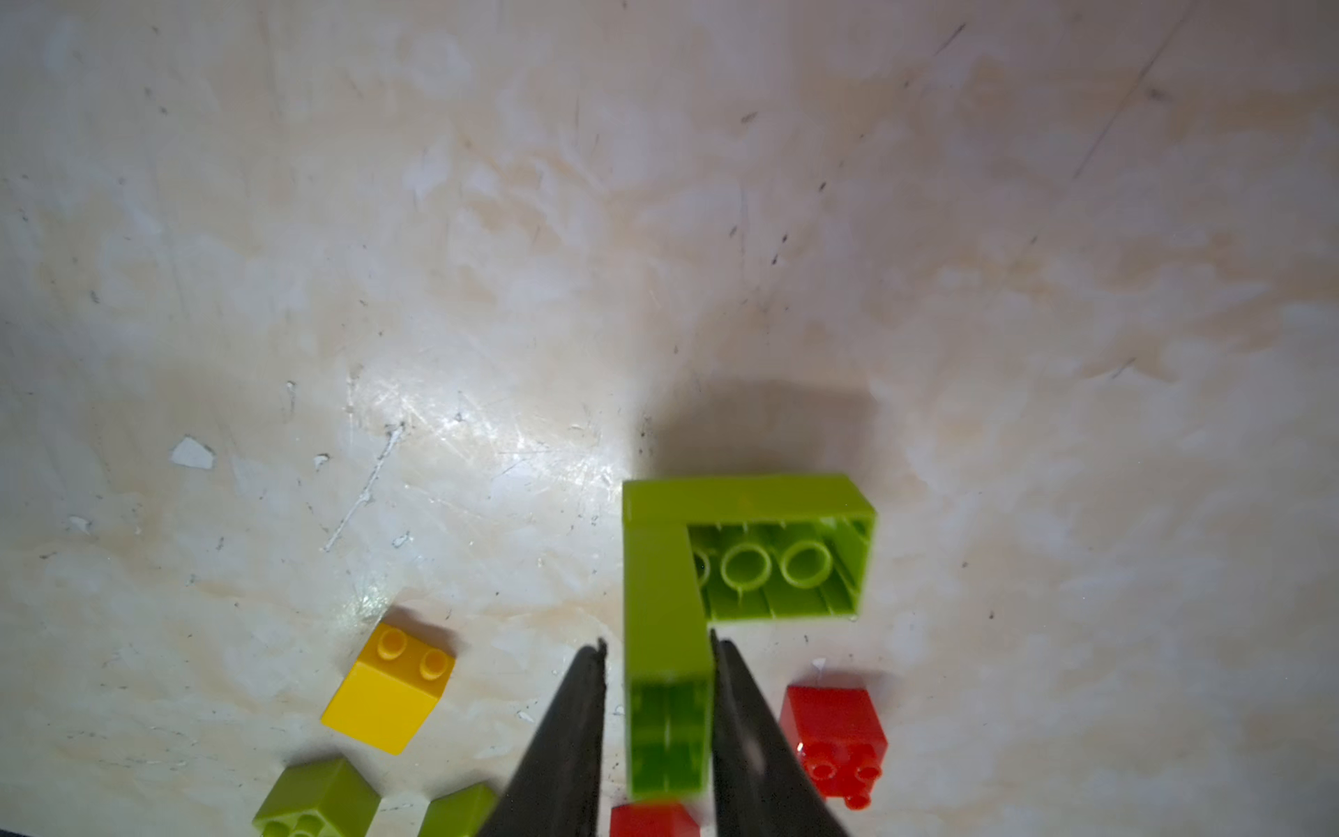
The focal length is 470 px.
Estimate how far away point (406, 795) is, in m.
0.215
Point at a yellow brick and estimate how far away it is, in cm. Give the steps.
Pixel: (388, 695)
Edges: (360, 740), (421, 641)
Size in pixels = √((421 - 360)² + (740 - 641)²) = 116 px
True size ≈ 4.2 cm
Depth = focal length · true size / size in pixels = 470 · 4.2 / 116 = 17.0 cm
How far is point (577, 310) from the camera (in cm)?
12.6
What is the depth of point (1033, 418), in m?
0.136
